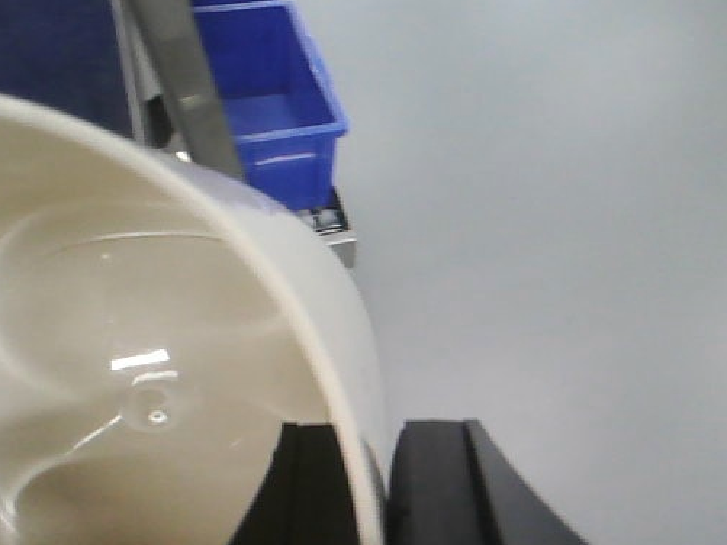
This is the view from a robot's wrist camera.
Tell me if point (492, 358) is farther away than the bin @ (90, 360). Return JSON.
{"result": true}
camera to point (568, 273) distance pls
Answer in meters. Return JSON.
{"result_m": 1.39}
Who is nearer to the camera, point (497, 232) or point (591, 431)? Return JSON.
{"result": "point (591, 431)"}
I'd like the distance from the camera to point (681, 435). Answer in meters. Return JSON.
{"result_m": 1.17}
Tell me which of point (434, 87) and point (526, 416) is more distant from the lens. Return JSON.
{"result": "point (434, 87)"}
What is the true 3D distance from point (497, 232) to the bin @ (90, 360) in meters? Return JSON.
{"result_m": 1.33}
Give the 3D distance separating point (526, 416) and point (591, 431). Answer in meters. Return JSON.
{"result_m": 0.11}
